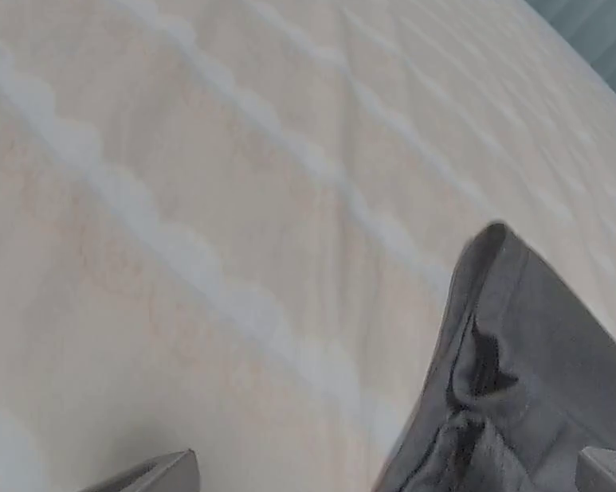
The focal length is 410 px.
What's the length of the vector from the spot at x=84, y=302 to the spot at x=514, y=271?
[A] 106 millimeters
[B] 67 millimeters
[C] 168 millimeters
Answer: [C]
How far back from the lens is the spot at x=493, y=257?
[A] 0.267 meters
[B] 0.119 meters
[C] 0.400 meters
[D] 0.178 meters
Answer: [D]
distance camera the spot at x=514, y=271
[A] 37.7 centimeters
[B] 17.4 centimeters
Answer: [B]
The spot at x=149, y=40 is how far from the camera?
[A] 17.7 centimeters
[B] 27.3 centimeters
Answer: [A]
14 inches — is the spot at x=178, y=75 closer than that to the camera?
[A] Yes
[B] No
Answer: [A]
